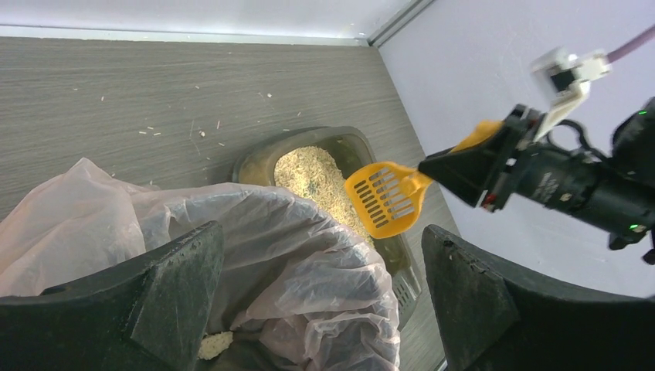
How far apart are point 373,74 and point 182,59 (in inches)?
17.93

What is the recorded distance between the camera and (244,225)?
0.246m

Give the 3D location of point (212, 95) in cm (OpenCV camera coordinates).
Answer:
(-18.4, -14.7, 53.1)

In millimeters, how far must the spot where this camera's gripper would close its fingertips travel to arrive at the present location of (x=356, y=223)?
464

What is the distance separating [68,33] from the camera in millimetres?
430

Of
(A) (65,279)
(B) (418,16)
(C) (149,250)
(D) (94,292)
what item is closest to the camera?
(D) (94,292)

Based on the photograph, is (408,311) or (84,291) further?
(408,311)

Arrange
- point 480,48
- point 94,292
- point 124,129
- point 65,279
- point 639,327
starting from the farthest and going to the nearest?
point 480,48, point 124,129, point 65,279, point 94,292, point 639,327

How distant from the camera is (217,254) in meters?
0.140

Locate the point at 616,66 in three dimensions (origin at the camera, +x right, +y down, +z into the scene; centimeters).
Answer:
(50.5, -21.1, 57.8)

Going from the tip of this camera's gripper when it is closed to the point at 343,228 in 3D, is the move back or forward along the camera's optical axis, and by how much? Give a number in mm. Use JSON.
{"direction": "forward", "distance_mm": 106}

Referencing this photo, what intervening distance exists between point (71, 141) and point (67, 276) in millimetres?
329

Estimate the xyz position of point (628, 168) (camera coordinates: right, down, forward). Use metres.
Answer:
(0.255, -0.016, 0.281)

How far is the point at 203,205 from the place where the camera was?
0.202 meters

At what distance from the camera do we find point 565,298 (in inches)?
2.52

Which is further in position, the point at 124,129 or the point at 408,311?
the point at 408,311

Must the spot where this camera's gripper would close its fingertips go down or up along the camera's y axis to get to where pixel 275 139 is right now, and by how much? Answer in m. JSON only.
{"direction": "up", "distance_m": 0.086}

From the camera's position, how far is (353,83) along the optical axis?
0.755 m

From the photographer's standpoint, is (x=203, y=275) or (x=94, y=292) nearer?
(x=94, y=292)

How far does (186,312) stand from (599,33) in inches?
30.35

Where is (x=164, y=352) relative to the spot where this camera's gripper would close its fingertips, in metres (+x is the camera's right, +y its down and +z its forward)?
(-0.044, 0.030, -0.054)

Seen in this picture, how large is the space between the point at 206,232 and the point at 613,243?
0.362 m

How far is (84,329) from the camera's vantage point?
64 millimetres

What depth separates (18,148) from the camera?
1.195 feet

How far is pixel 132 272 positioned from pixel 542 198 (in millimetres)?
341

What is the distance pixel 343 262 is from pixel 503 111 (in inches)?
24.69

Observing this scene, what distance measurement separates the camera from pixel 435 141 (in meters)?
0.840
